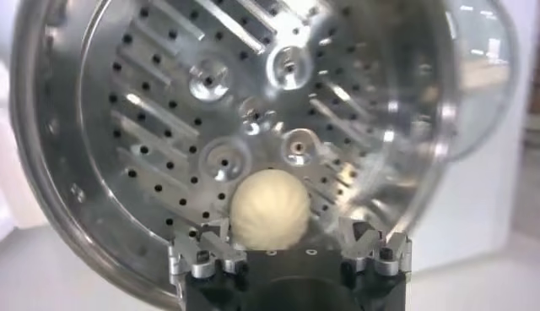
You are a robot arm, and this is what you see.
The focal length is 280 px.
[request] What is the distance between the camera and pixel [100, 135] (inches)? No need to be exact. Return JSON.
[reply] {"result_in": 9}
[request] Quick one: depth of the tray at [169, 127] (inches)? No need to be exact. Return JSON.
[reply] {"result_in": 9}
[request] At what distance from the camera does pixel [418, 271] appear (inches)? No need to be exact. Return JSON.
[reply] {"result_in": 21}
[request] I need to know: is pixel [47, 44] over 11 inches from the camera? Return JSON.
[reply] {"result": false}
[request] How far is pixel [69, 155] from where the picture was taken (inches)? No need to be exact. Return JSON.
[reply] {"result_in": 8}
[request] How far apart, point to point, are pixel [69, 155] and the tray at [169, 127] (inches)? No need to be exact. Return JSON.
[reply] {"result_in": 3}
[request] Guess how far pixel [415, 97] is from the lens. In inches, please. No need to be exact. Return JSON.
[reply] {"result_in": 10}
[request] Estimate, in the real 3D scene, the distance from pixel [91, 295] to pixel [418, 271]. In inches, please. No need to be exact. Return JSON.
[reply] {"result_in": 22}
